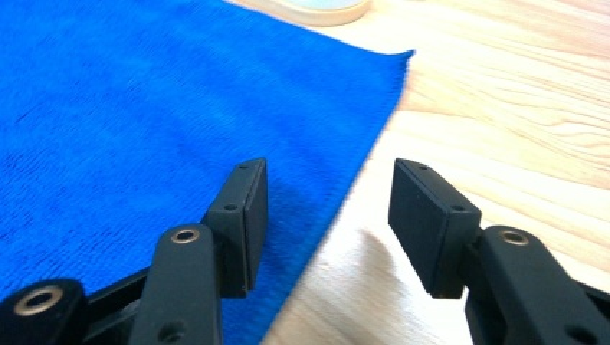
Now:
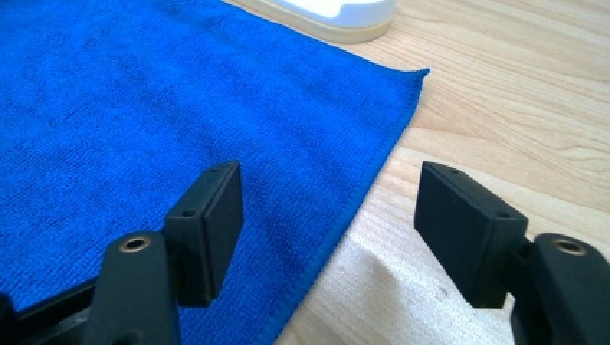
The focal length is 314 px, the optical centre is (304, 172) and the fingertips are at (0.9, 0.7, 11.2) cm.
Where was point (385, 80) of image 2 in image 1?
[368, 64]
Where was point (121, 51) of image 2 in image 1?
[84, 49]
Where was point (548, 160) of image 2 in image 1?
[538, 137]
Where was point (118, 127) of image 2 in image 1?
[77, 127]
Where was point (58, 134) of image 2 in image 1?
[8, 138]
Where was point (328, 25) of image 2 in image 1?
[305, 7]
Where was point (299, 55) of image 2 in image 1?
[277, 41]
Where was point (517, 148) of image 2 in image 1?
[505, 127]
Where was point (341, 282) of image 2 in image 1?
[326, 278]
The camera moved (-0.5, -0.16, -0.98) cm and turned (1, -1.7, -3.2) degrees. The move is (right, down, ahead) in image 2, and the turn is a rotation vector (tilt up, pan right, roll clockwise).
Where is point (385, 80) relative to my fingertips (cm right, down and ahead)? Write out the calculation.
In image 1: (368, 64)
Lens distortion: small
With the camera's turn undone = (368, 64) rotated by (-1, 1.7, 3.2) degrees = (383, 73)
Parallax in y = 73 - 80 = -7 px, too small to triangulate
Estimated depth: about 18.2 cm
Right of the camera = (x - centre x) * depth / focal length = (385 - 304) * 18.2 / 314 = 4.7 cm
Down from the camera = (y - centre y) * depth / focal length = (80 - 172) * 18.2 / 314 = -5.3 cm
Offset = (right, down, depth) - fingertips = (4.7, -5.3, 18.2) - (0.9, 0.7, 11.2) = (3.8, -6.0, 7.0) cm
Would closing now pinch that exact spot? no
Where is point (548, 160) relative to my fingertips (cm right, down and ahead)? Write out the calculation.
In image 1: (538, 137)
Lens distortion: small
With the camera's turn undone = (538, 137) rotated by (-1, 1.7, 3.2) degrees = (554, 155)
Parallax in x = 554 - 548 = 6 px, too small to triangulate
Estimated depth: about 15.5 cm
Right of the camera: about 12.2 cm
Down from the camera: about -0.6 cm
Offset = (right, down, depth) - fingertips = (12.2, -0.6, 15.5) - (0.9, 0.7, 11.2) = (11.3, -1.3, 4.3) cm
Would closing now pinch that exact spot? no
